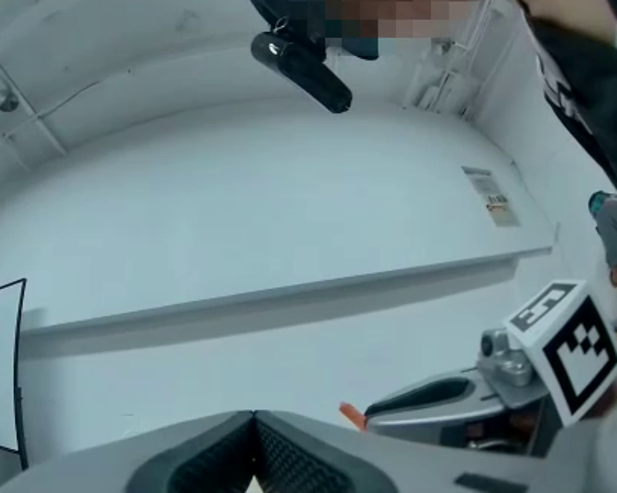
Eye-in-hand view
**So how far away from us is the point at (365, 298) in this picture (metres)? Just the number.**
1.120

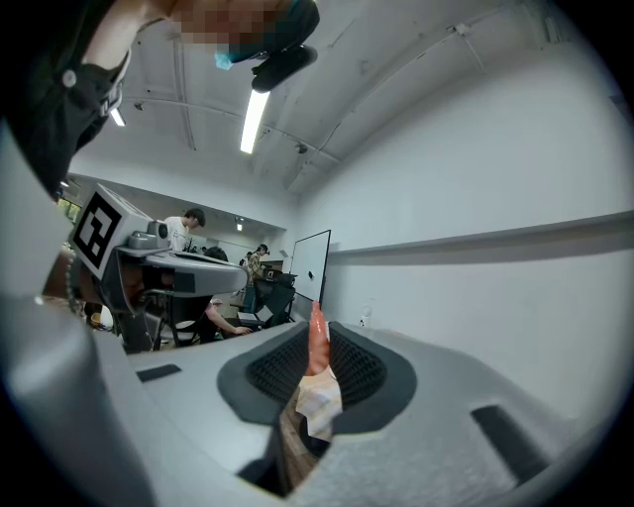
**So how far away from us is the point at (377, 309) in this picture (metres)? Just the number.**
1.299

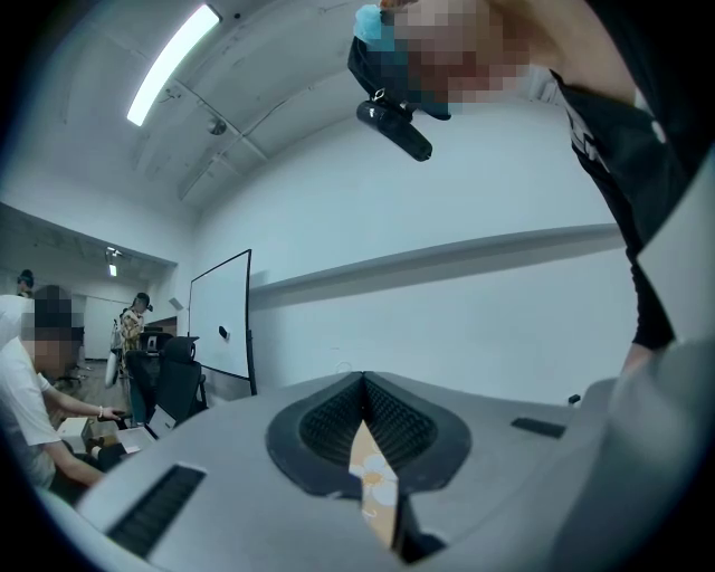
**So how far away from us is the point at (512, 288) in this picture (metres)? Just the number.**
0.723

